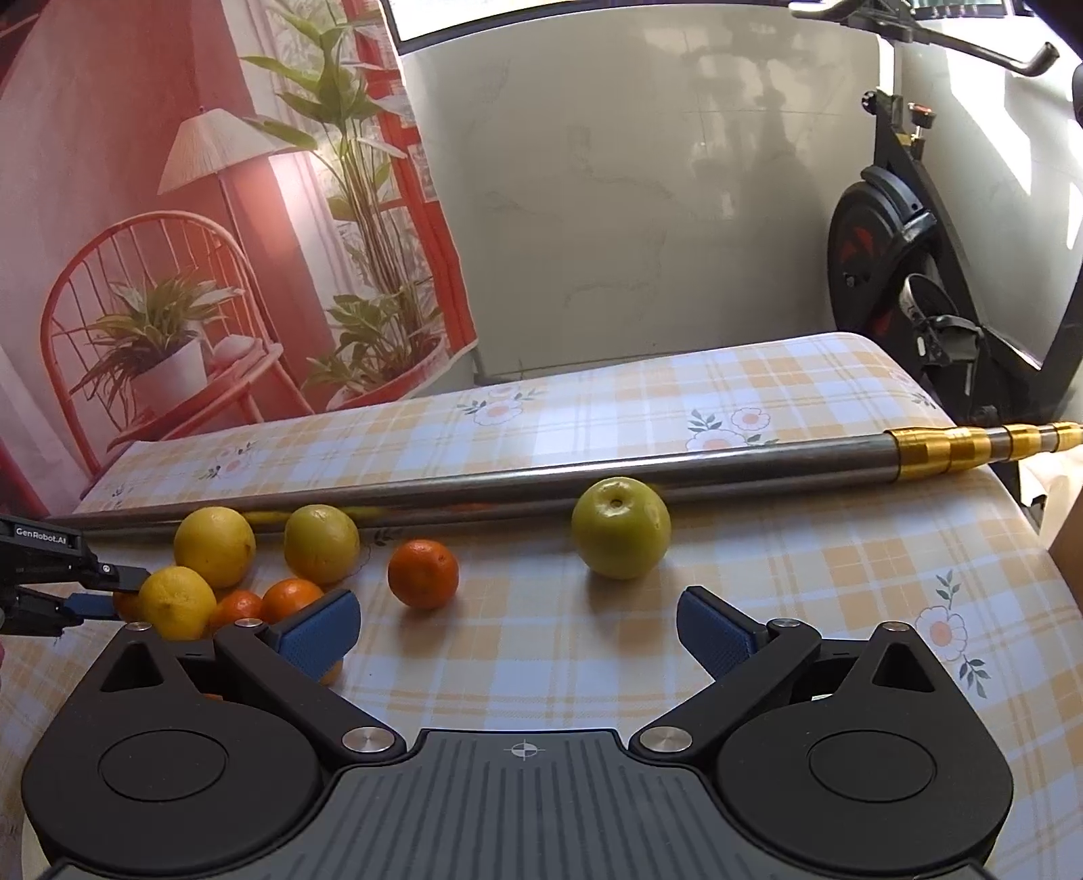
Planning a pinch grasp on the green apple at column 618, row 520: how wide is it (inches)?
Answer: Around 1.8 inches
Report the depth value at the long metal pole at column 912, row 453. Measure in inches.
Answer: Around 8.5 inches
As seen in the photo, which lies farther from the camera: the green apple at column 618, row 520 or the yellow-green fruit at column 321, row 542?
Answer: The yellow-green fruit
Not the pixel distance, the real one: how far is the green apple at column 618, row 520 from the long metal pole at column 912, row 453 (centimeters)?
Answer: Around 17.6 centimeters
